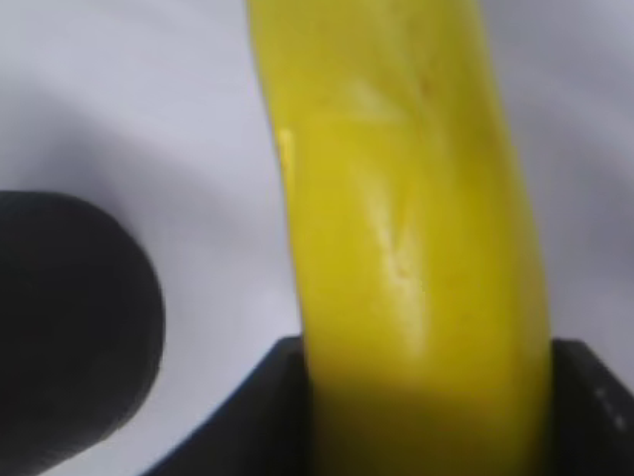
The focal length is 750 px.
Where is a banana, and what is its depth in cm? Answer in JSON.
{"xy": [421, 284], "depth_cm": 9.2}
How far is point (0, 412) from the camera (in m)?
0.154
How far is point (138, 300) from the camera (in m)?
0.209
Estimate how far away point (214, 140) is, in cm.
22.3
